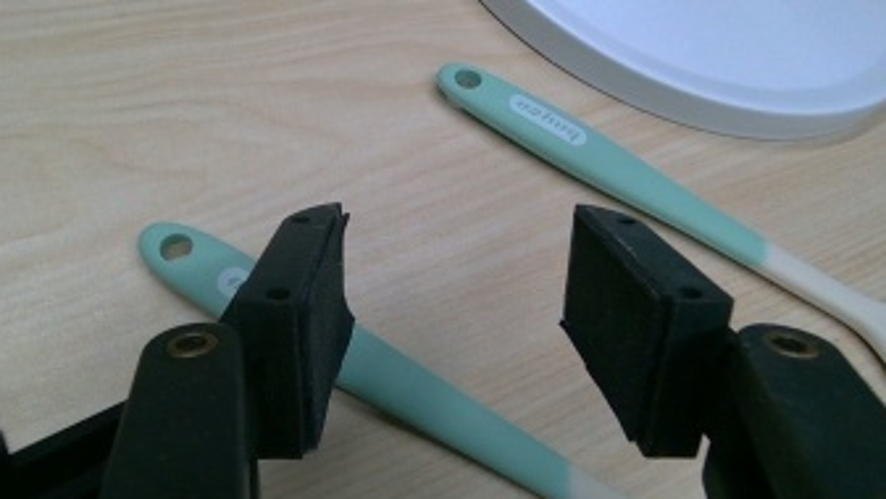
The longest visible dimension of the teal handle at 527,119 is 10.5 centimeters.
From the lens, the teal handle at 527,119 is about 16.2 centimeters away.
